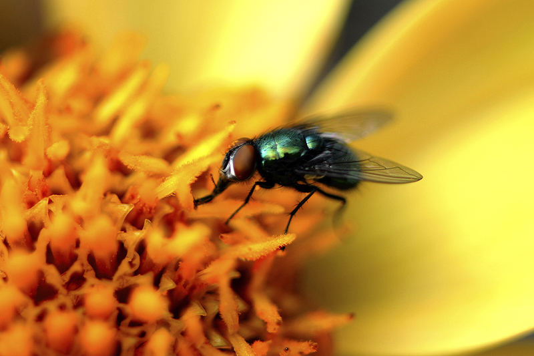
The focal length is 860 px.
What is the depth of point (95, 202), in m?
0.035
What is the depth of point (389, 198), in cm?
4.7
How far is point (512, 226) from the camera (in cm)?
4.3
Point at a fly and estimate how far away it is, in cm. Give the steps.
Position in the image: (310, 159)
Edges: (193, 202), (422, 175)
Apparent span = sqrt((422 - 193)^2 + (202 - 175)^2) = 231 px
Actual span: about 1.1 cm
Depth = focal length * actual span / apparent span = 860 * 1.1 / 231 = 4.1 cm
